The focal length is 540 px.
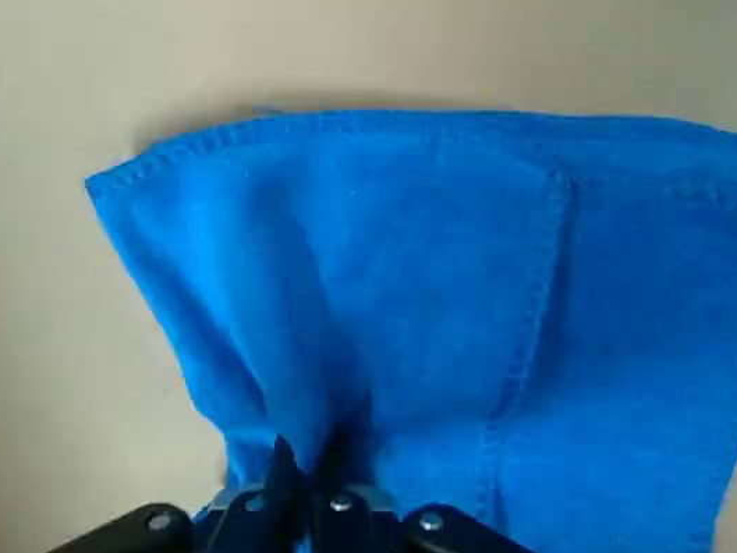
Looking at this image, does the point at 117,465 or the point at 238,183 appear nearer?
the point at 238,183

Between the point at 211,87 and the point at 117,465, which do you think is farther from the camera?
the point at 117,465

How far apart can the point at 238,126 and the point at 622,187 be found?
0.097 m

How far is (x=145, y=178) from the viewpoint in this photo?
0.135 meters

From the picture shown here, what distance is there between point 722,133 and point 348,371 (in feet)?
0.355

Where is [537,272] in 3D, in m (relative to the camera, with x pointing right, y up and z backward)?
(0.044, 0.001, -0.144)

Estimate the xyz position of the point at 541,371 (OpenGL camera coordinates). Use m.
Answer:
(0.048, -0.026, -0.153)

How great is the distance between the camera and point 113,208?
0.137 m

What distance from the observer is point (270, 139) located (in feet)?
0.437

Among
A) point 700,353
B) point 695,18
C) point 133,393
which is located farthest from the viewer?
point 133,393

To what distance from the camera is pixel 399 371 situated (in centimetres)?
15.1

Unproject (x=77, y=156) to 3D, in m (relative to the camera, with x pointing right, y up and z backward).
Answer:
(-0.083, 0.034, -0.149)

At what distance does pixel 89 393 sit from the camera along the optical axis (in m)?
0.176

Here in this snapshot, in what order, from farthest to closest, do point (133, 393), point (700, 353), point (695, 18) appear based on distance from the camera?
1. point (133, 393)
2. point (700, 353)
3. point (695, 18)

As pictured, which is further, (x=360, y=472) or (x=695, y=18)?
(x=360, y=472)

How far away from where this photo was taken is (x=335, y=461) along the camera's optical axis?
13.4cm

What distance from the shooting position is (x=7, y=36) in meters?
0.141

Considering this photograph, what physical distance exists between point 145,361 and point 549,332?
0.401 ft

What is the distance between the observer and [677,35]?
0.121 metres

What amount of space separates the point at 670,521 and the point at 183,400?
153 mm

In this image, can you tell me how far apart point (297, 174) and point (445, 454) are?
9.1 cm

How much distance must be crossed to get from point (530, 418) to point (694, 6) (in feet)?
0.359

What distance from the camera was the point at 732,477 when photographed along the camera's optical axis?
0.159 m
